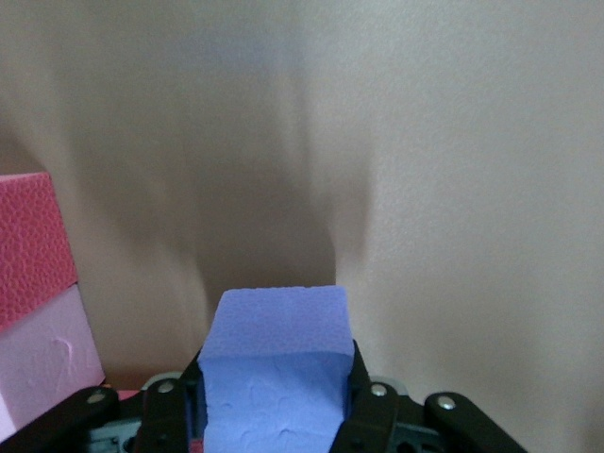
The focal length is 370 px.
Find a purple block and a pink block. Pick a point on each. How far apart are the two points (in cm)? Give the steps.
Purple block: at (276, 358), depth: about 12.7 cm
Pink block: at (36, 261), depth: about 16.7 cm
Gap in the image plane: about 11.8 cm
Depth gap = 16.7 - 12.7 = 4.0 cm
Distance = sqrt(gap in the image plane^2 + depth gap^2) = sqrt(11.8^2 + 4.0^2) = 12.5 cm
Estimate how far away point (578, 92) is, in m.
0.162
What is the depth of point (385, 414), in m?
0.101
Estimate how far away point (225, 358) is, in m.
0.126
